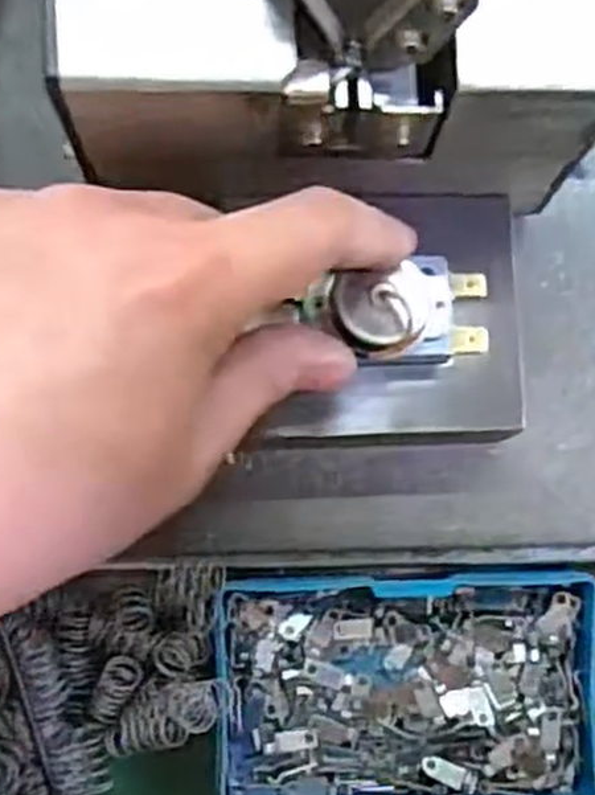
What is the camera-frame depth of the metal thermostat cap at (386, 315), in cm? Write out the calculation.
Opposite edges: (326, 305), (433, 305)
Actual size across the line of sight ~ 2.7 cm
Apparent size = 433 - 326 = 107 px
Focal length ~ 950 px
Depth = focal length * actual size / apparent size = 950 * 2.7 / 107 = 24.0 cm
